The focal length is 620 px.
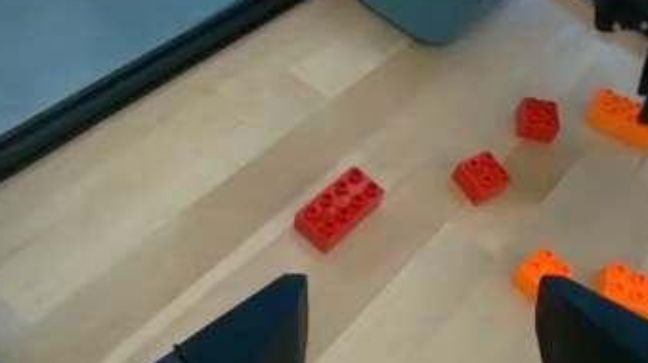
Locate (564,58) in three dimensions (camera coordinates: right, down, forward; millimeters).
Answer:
(247, -126, 625)

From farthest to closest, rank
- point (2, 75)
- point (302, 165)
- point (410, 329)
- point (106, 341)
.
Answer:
1. point (2, 75)
2. point (302, 165)
3. point (410, 329)
4. point (106, 341)

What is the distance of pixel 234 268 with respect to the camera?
430 mm

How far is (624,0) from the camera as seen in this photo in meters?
0.41

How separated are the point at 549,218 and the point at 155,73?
0.34 m

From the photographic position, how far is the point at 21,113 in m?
1.51

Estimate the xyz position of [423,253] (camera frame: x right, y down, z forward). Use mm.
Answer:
(75, 54, 462)

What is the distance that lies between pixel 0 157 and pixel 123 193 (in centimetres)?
8.4

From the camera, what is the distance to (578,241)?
491 millimetres

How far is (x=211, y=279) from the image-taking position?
16.65 inches

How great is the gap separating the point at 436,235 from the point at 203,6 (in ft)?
4.95

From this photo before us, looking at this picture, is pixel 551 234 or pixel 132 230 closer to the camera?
pixel 132 230

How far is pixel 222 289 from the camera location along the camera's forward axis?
41.9 cm

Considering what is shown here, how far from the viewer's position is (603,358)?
7.8 centimetres

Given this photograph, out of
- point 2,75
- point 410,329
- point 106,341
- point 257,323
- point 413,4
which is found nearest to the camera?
point 257,323

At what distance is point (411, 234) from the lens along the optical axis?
47.0 cm

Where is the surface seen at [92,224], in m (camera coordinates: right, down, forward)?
(-0.158, 0.030, 0.432)

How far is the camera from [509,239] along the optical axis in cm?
48.2

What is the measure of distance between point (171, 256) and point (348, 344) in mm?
135

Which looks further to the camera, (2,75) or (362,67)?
(2,75)

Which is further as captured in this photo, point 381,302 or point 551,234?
point 551,234

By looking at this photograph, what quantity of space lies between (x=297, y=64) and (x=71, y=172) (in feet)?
0.69
